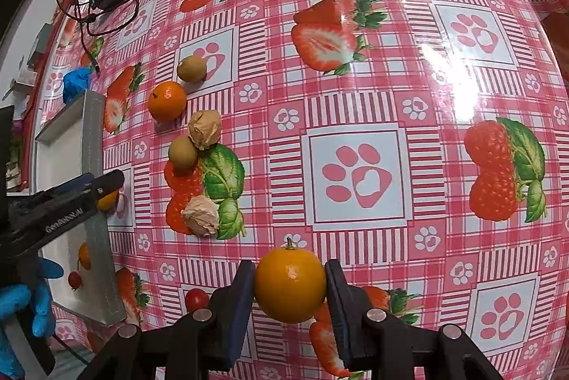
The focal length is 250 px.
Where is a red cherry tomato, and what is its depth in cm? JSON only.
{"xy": [197, 300], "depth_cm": 19.1}
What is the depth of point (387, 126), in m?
0.168
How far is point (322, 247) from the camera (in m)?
0.180
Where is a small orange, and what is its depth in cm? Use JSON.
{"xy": [290, 279], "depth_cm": 10.4}
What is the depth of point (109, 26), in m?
0.266
